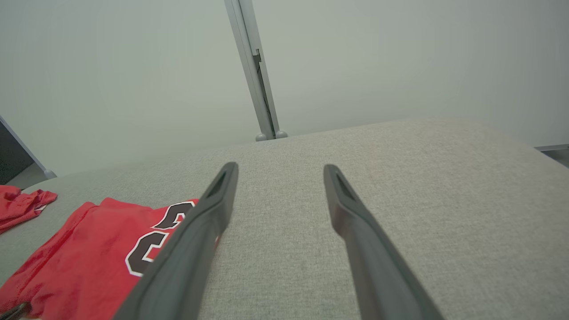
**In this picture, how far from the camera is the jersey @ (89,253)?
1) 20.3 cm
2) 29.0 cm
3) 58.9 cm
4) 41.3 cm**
1

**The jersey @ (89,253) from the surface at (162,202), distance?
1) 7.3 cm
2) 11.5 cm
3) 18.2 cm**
2

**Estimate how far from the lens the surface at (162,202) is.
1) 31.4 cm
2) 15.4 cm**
1

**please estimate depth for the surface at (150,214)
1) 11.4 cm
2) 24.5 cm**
2

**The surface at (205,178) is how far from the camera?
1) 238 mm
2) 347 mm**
2

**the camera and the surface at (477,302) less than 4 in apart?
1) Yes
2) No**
2

